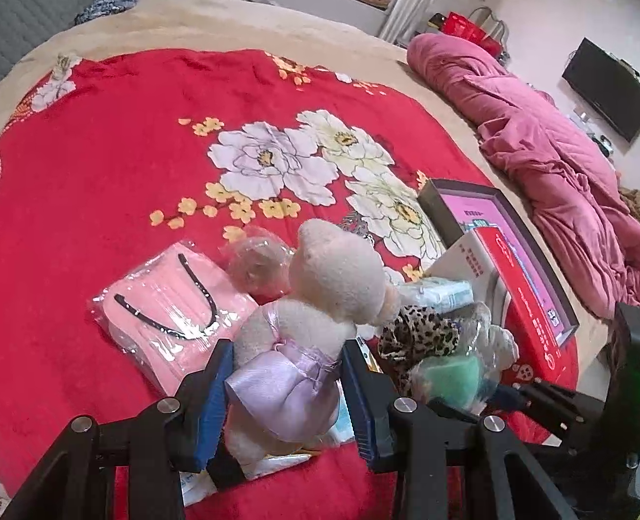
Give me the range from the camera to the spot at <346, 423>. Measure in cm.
15.9 cm.

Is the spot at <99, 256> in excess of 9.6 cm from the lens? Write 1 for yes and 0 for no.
1

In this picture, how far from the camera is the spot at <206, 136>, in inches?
13.6 in.

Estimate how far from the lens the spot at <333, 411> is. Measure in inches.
4.5 in.

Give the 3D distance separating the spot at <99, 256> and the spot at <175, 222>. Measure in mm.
77 mm.

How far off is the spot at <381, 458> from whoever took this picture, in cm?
6.2 cm.

